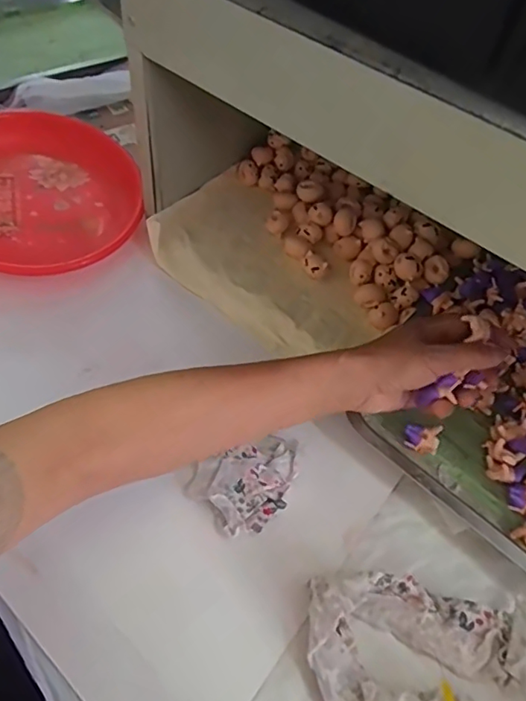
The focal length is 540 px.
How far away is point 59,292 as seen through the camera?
1.787 ft

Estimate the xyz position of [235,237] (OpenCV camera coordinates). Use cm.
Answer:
(-3.1, -12.5, 58.9)

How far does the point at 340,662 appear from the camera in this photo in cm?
39.0

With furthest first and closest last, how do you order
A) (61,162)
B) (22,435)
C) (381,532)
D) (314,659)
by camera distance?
1. (61,162)
2. (381,532)
3. (314,659)
4. (22,435)

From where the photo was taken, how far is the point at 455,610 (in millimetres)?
414

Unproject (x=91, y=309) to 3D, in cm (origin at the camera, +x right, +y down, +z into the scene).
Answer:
(-17.8, -4.3, 54.4)

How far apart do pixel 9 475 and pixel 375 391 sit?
0.268 metres

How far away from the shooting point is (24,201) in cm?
57.6

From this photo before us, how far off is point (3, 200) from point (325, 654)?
53.1 centimetres

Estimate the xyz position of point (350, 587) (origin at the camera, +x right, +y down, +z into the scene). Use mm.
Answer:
(60, 165, 391)

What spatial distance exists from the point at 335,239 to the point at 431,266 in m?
0.103

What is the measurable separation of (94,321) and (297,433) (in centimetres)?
23.5

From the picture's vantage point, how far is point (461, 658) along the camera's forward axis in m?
0.399

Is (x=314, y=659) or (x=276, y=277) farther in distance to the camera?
(x=276, y=277)

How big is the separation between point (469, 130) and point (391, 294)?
23.9 cm

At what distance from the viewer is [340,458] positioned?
0.474 metres

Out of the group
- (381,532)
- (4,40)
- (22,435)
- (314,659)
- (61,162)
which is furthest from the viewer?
(4,40)

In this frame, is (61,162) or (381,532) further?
(61,162)

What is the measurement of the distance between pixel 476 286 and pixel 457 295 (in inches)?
0.78

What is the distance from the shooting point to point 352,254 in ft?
1.933

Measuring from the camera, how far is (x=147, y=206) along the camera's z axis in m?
0.563

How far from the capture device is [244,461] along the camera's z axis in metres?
0.450

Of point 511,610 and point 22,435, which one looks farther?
point 511,610
